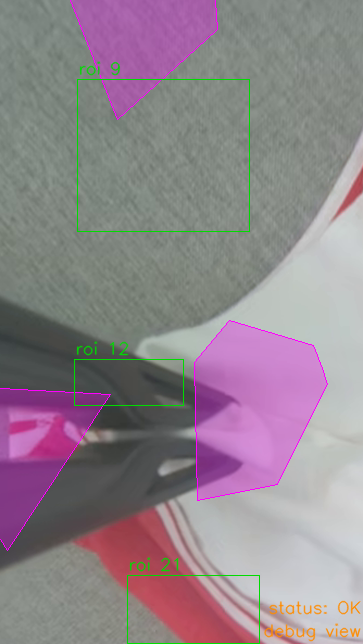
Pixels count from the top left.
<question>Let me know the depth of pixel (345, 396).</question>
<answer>Approximately 15.1 cm</answer>
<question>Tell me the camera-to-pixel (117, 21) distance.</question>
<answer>Approximately 18.5 cm</answer>
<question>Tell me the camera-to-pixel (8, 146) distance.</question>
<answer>Approximately 18.8 cm</answer>
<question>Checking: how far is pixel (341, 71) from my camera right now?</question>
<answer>Approximately 17.3 cm</answer>
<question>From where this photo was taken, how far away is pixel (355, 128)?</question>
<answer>Approximately 17.0 cm</answer>
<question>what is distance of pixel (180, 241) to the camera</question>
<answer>Approximately 17.5 cm</answer>
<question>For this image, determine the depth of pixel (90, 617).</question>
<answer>Approximately 17.4 cm</answer>
